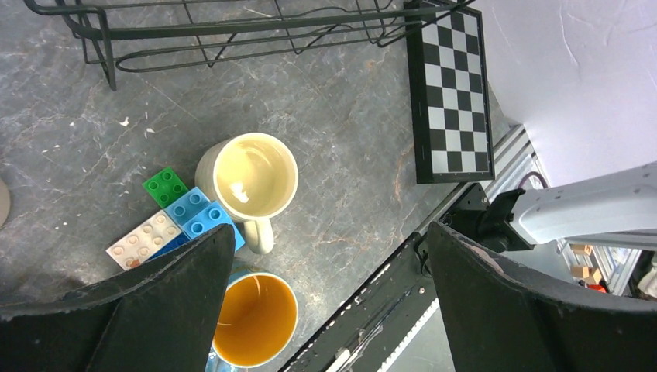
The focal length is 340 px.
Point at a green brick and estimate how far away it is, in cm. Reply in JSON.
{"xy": [165, 186], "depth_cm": 34.2}
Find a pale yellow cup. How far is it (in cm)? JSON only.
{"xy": [247, 170], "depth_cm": 41.9}
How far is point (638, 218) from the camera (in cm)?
33.3
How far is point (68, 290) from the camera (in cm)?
32.9
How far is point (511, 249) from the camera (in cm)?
48.1
